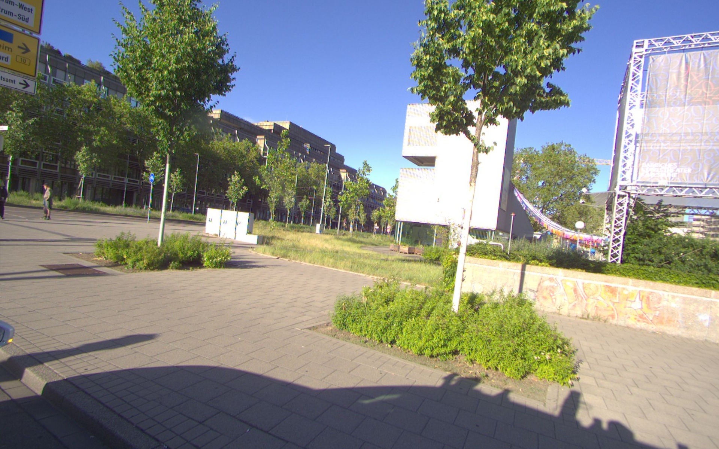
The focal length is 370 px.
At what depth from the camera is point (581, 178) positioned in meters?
66.9

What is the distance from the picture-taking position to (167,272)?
7.54 metres

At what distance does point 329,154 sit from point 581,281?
99.3ft

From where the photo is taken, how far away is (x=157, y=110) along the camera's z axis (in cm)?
844

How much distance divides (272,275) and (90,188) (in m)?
68.3

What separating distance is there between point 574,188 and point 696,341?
6633 centimetres

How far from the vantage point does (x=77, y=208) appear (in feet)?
87.5

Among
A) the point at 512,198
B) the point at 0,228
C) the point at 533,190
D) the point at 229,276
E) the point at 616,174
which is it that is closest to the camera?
the point at 229,276

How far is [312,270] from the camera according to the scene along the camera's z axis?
32.7ft

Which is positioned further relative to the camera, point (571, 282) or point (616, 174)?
point (616, 174)

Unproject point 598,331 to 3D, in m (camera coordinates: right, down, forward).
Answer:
(4.21, 1.66, 6.56)

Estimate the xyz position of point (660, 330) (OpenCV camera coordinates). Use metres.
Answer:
(5.74, 1.78, 7.08)

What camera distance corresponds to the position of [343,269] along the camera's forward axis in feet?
35.5

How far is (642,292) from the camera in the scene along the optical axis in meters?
7.26

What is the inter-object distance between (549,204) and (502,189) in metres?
41.2

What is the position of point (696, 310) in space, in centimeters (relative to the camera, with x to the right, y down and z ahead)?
(621, 136, 684)

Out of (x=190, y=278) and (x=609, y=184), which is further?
(x=609, y=184)

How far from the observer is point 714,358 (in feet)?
18.8

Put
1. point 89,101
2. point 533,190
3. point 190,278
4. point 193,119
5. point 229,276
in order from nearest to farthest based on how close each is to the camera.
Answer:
point 190,278 → point 229,276 → point 193,119 → point 89,101 → point 533,190

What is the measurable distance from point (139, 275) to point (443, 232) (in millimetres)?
21039

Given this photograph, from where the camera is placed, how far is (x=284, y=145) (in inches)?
1038

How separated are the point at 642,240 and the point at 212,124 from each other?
15.4 metres

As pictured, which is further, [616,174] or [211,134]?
[616,174]
